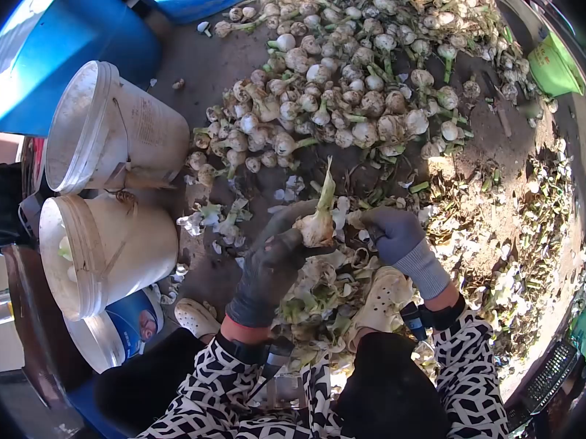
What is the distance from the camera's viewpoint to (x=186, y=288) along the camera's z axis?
0.63 m

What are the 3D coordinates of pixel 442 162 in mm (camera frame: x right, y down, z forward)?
(397, -149, 491)

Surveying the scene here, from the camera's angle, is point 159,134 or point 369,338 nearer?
point 159,134

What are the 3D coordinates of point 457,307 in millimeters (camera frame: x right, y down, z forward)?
(246, 132, 253)

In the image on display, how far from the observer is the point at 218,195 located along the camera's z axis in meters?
0.59

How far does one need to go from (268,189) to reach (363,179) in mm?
238

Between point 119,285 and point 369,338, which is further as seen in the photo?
point 369,338

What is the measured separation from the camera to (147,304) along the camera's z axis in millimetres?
602

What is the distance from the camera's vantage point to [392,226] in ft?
0.94

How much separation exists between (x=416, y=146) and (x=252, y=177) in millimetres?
433

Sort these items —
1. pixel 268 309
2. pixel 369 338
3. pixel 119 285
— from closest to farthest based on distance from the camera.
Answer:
pixel 268 309
pixel 119 285
pixel 369 338

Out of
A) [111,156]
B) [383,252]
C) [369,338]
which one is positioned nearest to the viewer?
[383,252]

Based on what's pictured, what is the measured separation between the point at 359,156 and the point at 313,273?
11.97 inches

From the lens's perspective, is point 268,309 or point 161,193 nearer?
point 268,309

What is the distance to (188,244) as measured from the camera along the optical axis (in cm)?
61.7

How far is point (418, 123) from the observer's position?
1.368 ft

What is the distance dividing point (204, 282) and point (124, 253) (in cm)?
28.0

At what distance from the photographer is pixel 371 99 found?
0.43 meters

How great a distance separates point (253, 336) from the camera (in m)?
0.28

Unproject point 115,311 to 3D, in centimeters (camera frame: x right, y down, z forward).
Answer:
(-49.0, 25.8, 44.4)

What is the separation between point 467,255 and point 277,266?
0.57 metres

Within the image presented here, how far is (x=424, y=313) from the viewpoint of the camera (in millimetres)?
283

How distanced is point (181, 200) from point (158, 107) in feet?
0.91
